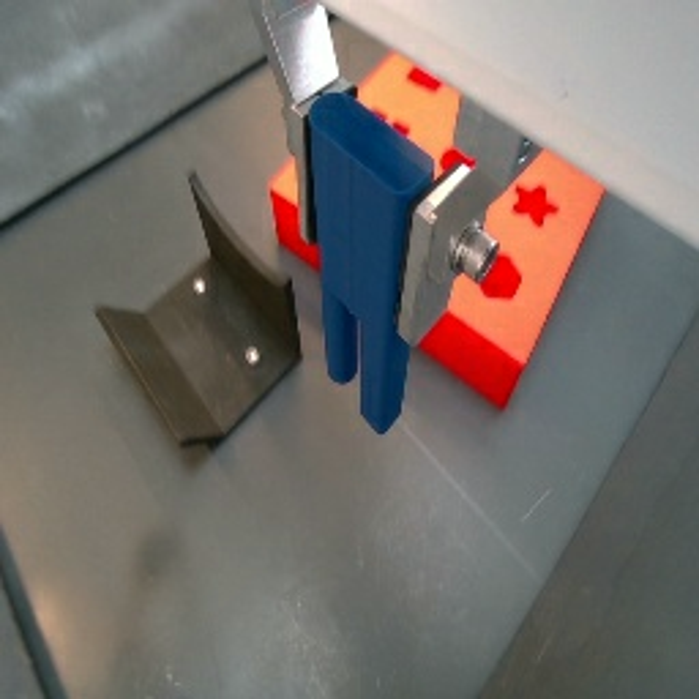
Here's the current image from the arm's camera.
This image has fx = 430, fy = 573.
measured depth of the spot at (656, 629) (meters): 0.212
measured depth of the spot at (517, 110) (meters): 0.071
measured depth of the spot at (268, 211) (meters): 0.419
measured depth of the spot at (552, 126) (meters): 0.068
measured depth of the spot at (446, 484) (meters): 0.301
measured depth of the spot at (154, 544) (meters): 0.287
